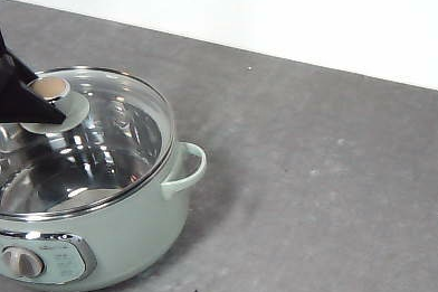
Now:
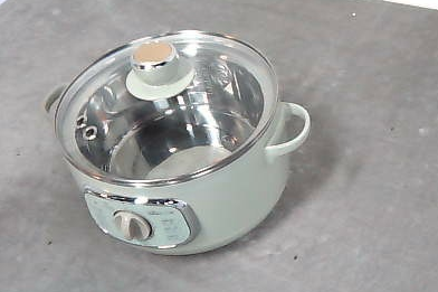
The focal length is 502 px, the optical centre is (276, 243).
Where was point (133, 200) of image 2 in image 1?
[24, 235]
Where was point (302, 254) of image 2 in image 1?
[202, 288]
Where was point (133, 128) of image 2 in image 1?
[27, 166]
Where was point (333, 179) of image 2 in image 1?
[232, 216]
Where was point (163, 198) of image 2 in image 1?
[57, 232]
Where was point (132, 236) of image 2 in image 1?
[22, 273]
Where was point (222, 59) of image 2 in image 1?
[120, 101]
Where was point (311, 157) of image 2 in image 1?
[210, 195]
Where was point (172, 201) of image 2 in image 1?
[66, 236]
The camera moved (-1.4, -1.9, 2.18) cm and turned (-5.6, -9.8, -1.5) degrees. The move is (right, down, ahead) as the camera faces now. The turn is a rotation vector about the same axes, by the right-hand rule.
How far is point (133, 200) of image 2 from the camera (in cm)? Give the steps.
Match in image 1: (24, 235)
Lens distortion: small
With the camera's turn undone = (24, 235) rotated by (5.6, 9.8, 1.5) degrees = (124, 183)
Parallax in y = 183 - 200 = -17 px
Pixels from centre = 183 - 243 = -60 px
Depth = (focal length * move down - pixels from centre * move ahead) / parallax = (502 * (-1.9) - (-60) * 2.18) / (-17) = (-953.8 - (-130.8)) / (-17) = -823 / (-17) = 48.4 cm
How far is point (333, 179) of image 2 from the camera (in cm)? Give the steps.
Match in image 1: (232, 216)
Lens distortion: small
With the camera's turn undone = (232, 216) rotated by (5.6, 9.8, 1.5) degrees = (320, 166)
Parallax in x = 320 - 333 = -13 px
Pixels from centre = 320 - 276 = 44 px
Depth = (focal length * move right - pixels from centre * move ahead) / parallax = (502 * (-1.4) - 44 * 2.18) / (-13) = (-702.8 - 95.92) / (-13) = -798.72 / (-13) = 61.4 cm
